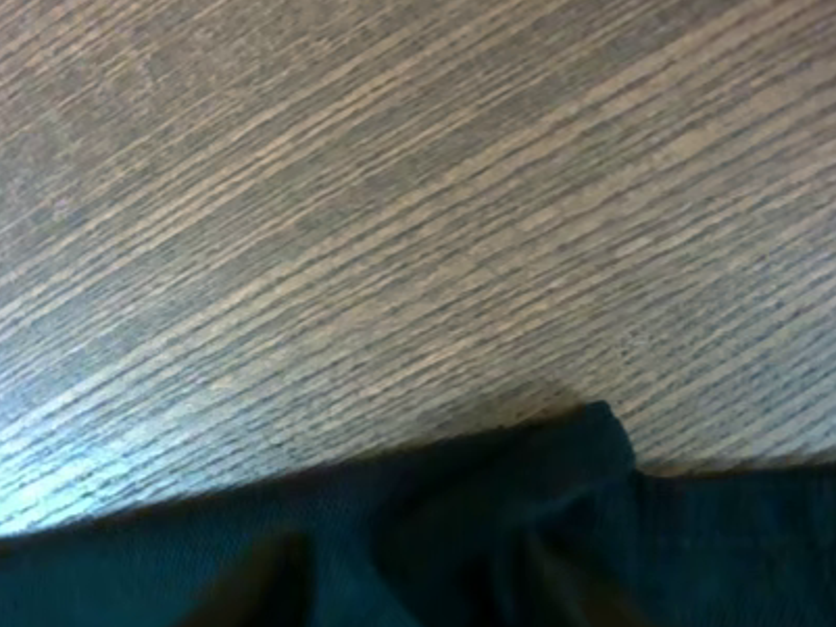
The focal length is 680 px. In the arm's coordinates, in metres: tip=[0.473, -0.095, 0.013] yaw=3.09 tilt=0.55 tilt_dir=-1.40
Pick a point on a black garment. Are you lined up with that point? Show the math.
Black garment: pixel (778, 567)
Going straight down, the gripper lands at: (427, 526)
Offset right in the image ≈ 0.056 m
Offset up in the image ≈ -0.004 m
Image right, in the arm's axes = (cos(yaw), sin(yaw)) = (cos(3.09), sin(3.09)) = (-0.999, 0.052)
Image up, in the arm's axes = (-sin(yaw), cos(yaw)) = (-0.052, -0.999)
Move = offset right × image right + offset up × image up = 0.056 × (-0.999, 0.052) + (-0.004) × (-0.052, -0.999) = (-0.056, 0.007) m
Goal = tip + move = (0.473, -0.095) + (-0.056, 0.007) = (0.417, -0.088) m
Length of the move = √((-0.056)² + 0.007²) = 0.056 m
Lined up (within 0.02 m)? 0.056 ≥ 0.02, so no
